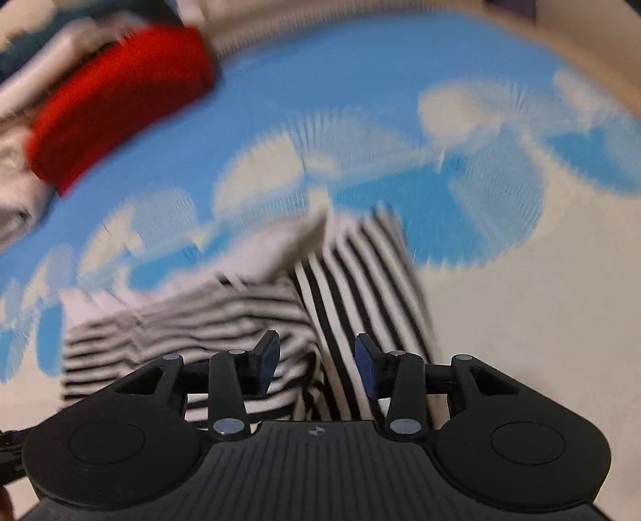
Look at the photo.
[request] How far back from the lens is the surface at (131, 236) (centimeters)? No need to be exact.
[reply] 42 cm
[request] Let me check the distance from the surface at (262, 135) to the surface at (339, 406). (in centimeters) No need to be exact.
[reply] 42 cm
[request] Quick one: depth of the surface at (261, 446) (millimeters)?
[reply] 51 mm
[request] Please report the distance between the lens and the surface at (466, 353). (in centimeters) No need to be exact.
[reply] 21 cm
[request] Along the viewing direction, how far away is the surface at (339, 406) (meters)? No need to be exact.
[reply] 0.21 m
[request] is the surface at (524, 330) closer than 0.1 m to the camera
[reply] no
